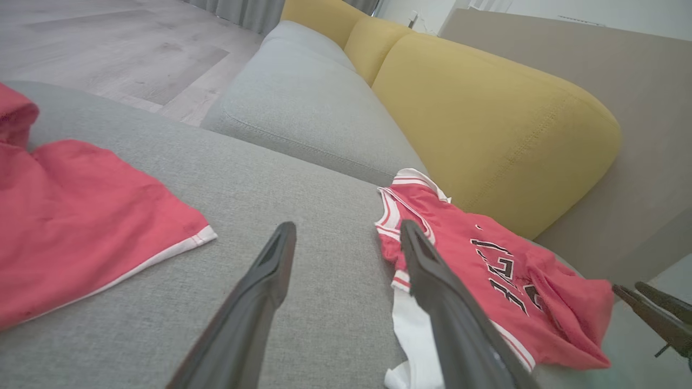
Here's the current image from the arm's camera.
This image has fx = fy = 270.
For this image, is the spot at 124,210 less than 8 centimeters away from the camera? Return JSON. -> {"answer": false}
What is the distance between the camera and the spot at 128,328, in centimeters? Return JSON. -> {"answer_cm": 14.5}
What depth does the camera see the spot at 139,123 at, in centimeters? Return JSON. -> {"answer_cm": 31.0}
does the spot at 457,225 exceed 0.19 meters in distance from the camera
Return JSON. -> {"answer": true}
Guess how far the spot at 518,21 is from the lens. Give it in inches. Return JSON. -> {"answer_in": 41.6}
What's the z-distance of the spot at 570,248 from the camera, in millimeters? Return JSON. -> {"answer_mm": 691}
